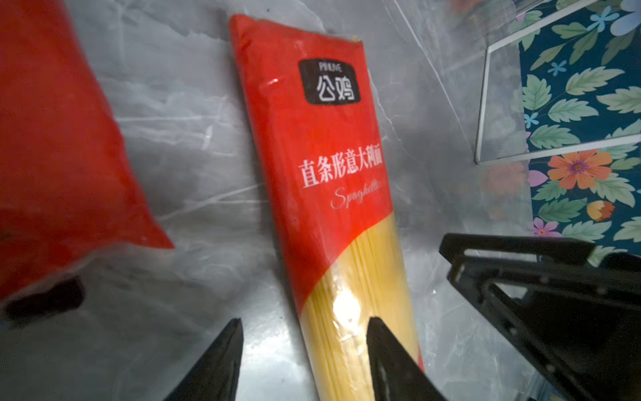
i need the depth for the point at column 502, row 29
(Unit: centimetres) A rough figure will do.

I'd say 42 centimetres.

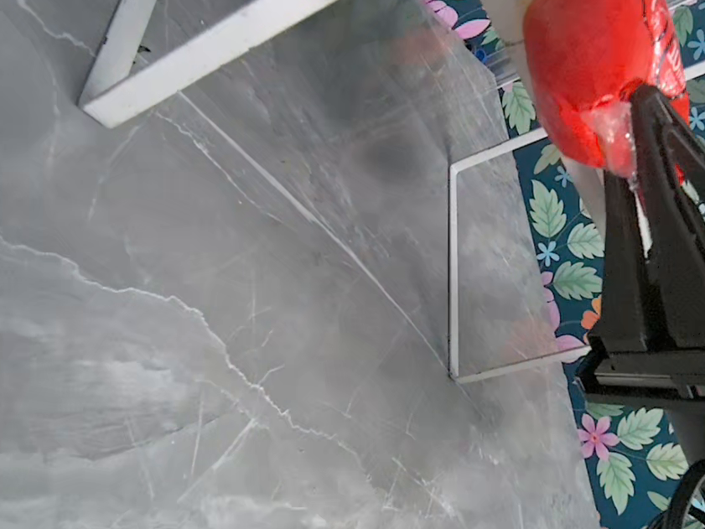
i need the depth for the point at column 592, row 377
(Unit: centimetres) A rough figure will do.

I'd say 21 centimetres.

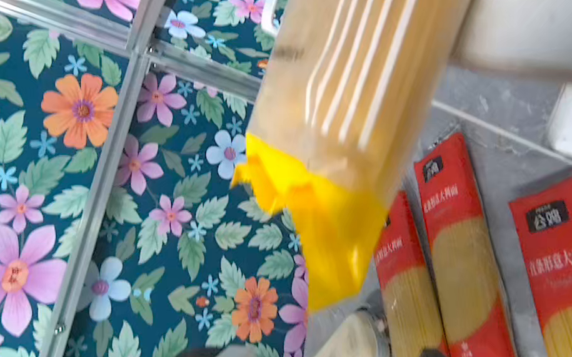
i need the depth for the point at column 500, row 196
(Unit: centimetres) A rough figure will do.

I'd say 47 centimetres.

